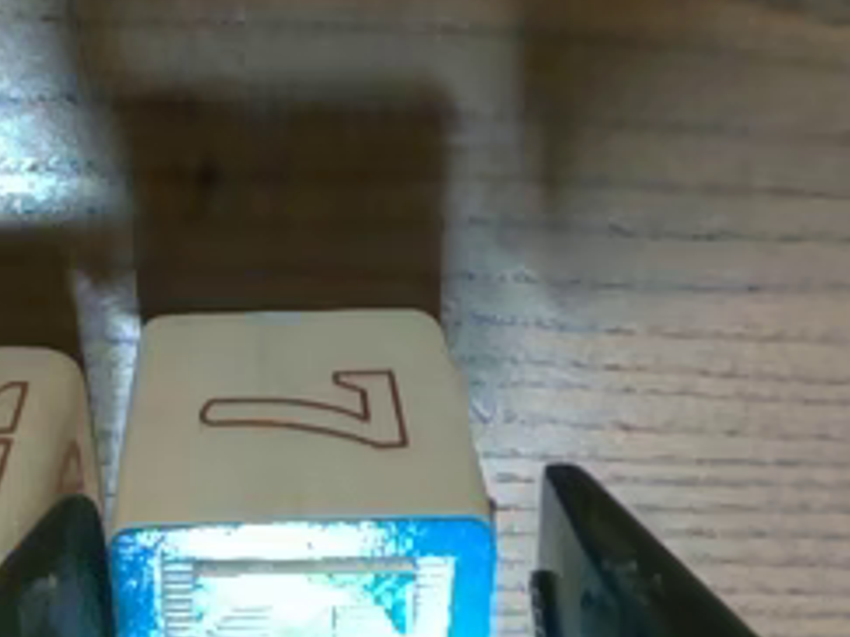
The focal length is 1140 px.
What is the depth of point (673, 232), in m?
0.112
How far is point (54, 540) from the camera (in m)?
0.084
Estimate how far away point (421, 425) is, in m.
0.096
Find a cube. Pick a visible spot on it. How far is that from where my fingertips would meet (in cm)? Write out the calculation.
Where the fingertips would meet: pixel (286, 583), depth ≈ 9.5 cm
Cube: pixel (306, 526), depth ≈ 8.6 cm
Ahead = object depth − fingertip depth = 8.6 − 9.5 = -0.9 cm
Right of the fingertips ≈ 0.1 cm
Down from the fingertips ≈ -0.8 cm
Distance = √(ahead² + right² + down²) = √((-0.9)² + 0.1² + (-0.8)²) = 1.2 cm
